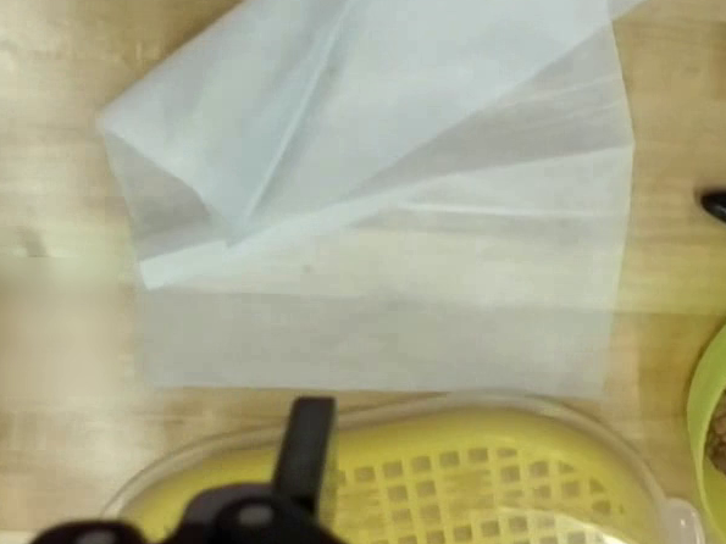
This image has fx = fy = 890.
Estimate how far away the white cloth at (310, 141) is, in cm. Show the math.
Physical span ≈ 18.7 cm
Opposite edges: (103, 135), (633, 152)
Span in pixels = sqrt((633 - 103)^2 + (152 - 135)^2) = 530 px
Distance = focal length * physical span / span in pixels = 890 * 18.7 / 530 = 31.4 cm
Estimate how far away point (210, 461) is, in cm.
35.2
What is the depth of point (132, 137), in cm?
31.1
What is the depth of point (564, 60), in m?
0.309
